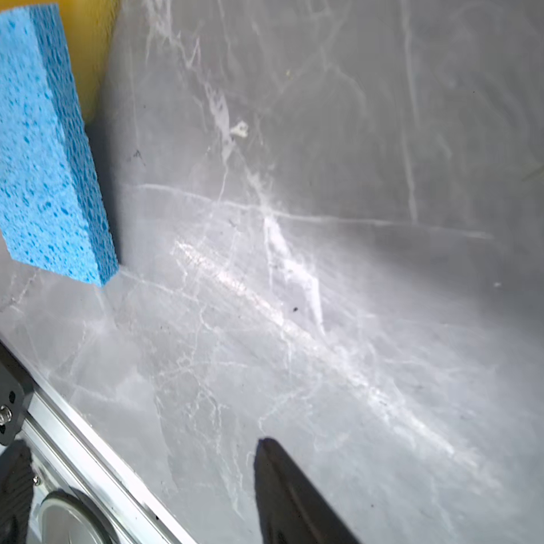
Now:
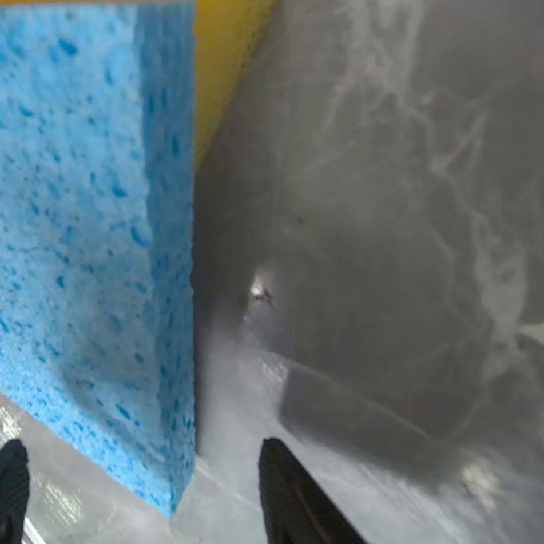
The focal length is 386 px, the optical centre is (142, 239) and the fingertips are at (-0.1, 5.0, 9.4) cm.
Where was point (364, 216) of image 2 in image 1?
[167, 97]
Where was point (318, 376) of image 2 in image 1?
[166, 188]
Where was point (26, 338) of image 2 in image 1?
[18, 194]
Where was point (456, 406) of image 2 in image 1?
[218, 180]
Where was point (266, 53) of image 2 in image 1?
[118, 29]
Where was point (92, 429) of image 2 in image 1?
[57, 244]
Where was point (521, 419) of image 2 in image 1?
[240, 175]
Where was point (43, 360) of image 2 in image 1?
[28, 205]
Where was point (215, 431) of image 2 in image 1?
[127, 245]
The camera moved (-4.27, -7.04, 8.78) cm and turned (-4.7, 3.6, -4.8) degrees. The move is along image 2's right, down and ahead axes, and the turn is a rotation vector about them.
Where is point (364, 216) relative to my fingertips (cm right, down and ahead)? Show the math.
In image 1: (167, 97)
Lens distortion: small
With the camera's turn undone = (167, 97) rotated by (4.7, -3.6, 4.8) degrees = (157, 62)
Parallax in x = 157 − 364 = -207 px
Pixels from centre = 157 − 142 = 15 px
Depth = (focal length × move right − pixels from centre × move ahead) ÷ parallax = (386 × (-4.27) − 15 × 8.78) ÷ (-207) = (-1648.22 − 131.7) ÷ (-207) = -1779.92 ÷ (-207) = 8.6 cm
Right of the camera = (x − centre x) × depth ÷ focal length = (364 − 142) × 8.6 ÷ 386 = 4.9 cm
Down from the camera = (y − centre y) × depth ÷ focal length = (216 − 239) × 8.6 ÷ 386 = -0.5 cm
Offset = (right, down, depth) − fingertips = (4.9, -0.5, 8.6) − (-0.1, 5.0, 9.4) = (5.0, -5.5, -0.8) cm
Would closing now pinch that exact spot? no
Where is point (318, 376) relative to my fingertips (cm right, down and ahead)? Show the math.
In image 1: (166, 188)
Lens distortion: small
With the camera's turn undone = (166, 188) rotated by (4.7, -3.6, 4.8) degrees = (147, 157)
Parallax in y = 157 − 376 = -219 px
Pixels from centre = 157 − 239 = -82 px
Depth = (focal length × move down − pixels from centre × move ahead) ÷ parallax = (386 × (-7.04) − (-82) × 8.78) ÷ (-219) = (-2717.44 − (-719.96)) ÷ (-219) = -1997.48 ÷ (-219) = 9.1 cm
Right of the camera ≈ 4.2 cm
Down from the camera ≈ 3.0 cm
Offset = (right, down, depth) − fingertips = (4.2, 3.0, 9.1) − (-0.1, 5.0, 9.4) = (4.3, -2.0, -0.3) cm
Would closing now pinch that exact spot? no
